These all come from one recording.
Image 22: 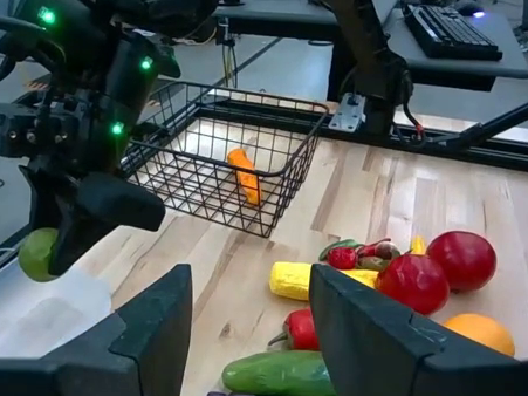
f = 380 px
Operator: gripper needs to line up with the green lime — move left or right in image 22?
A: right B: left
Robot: B: left
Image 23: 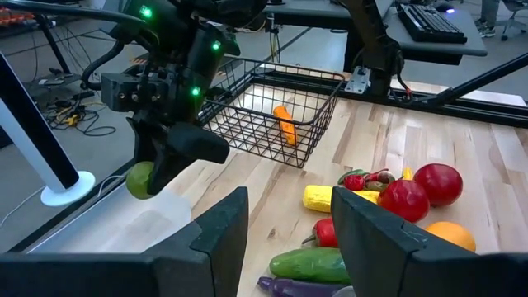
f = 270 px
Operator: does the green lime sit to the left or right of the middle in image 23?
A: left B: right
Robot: A: left
